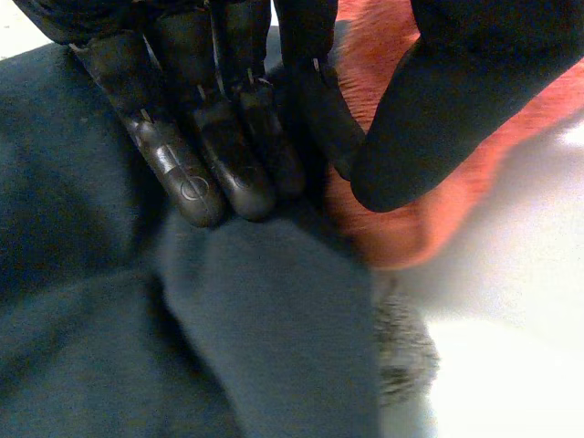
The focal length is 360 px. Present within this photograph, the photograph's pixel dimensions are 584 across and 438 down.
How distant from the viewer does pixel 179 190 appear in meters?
0.115

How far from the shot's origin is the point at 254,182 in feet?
0.382

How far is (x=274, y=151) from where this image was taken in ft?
0.399

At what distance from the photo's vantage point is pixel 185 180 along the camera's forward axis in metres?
0.115

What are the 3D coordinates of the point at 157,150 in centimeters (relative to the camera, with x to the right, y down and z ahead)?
(-4.4, -2.3, 11.5)

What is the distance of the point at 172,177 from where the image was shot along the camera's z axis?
4.54 inches

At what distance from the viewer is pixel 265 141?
0.402 feet

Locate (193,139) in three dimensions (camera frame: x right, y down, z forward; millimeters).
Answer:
(-34, -28, 122)

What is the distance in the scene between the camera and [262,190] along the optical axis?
4.60 inches

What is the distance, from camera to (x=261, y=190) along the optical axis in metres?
0.117

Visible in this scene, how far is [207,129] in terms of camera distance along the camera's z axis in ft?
0.390
